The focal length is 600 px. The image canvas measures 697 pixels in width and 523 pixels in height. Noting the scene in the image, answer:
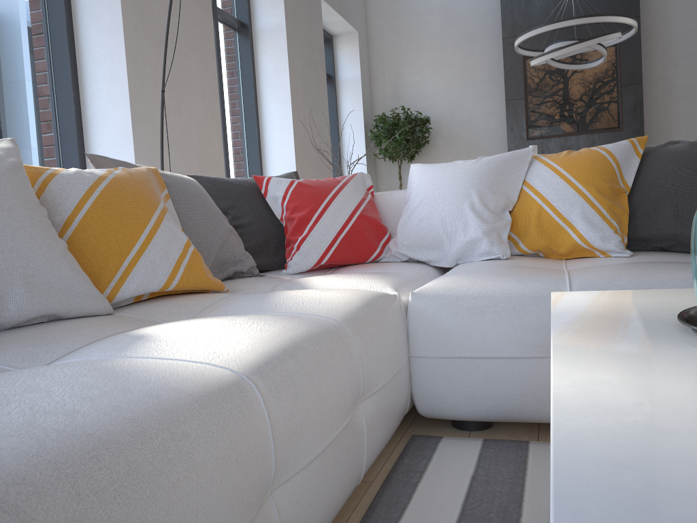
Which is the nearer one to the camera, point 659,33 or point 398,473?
point 398,473

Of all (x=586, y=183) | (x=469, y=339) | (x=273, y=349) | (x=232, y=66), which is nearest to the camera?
(x=273, y=349)

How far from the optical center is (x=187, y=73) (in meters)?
3.96

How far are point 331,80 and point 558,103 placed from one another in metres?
2.81

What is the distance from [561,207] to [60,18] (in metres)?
2.99

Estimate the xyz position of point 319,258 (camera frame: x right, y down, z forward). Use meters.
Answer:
(-0.11, -0.01, 2.23)

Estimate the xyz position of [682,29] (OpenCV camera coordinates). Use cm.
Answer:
(381, -265, 689)

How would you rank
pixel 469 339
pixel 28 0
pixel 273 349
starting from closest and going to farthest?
pixel 273 349 → pixel 469 339 → pixel 28 0

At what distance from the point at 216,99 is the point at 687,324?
4.02m

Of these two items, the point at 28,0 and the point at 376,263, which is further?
the point at 28,0

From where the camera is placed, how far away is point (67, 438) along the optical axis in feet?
1.86

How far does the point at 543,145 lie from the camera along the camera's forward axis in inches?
282

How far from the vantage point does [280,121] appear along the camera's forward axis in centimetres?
560

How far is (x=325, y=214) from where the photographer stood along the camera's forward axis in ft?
7.49

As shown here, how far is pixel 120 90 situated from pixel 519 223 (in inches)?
95.4

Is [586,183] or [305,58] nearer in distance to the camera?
[586,183]

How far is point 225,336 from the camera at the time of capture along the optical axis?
0.99 meters

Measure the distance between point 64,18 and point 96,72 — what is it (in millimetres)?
347

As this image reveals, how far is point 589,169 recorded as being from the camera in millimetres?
2067

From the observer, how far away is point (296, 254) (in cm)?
223

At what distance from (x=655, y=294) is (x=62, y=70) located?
136 inches

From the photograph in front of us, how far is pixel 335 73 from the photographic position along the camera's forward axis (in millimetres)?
7777

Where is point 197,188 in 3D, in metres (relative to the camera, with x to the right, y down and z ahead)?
(-0.51, -0.25, 2.03)
